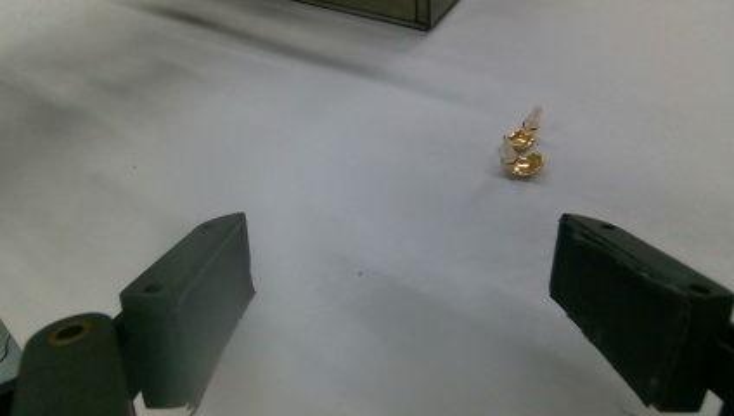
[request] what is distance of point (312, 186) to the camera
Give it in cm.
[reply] Around 16.0 cm.
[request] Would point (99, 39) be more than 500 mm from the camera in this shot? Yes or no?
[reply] no
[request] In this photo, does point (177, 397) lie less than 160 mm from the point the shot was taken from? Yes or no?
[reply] yes
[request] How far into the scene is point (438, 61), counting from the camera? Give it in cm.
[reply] Around 19.1 cm.
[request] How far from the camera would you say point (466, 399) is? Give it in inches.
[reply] It's roughly 4.3 in from the lens.
